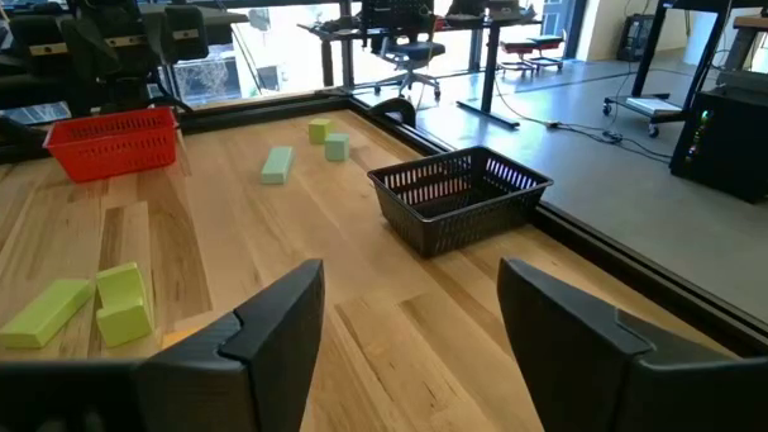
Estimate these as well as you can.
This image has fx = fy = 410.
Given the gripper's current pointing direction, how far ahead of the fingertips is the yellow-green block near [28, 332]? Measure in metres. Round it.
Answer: Around 0.14 m
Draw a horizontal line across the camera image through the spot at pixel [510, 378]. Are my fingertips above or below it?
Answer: Above
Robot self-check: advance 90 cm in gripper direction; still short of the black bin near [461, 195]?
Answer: Nope
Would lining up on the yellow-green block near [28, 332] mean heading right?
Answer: Nope
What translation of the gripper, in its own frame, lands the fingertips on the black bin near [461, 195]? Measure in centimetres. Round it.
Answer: Right by 9 cm / down by 11 cm / forward by 37 cm
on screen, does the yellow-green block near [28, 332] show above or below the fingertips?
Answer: Below
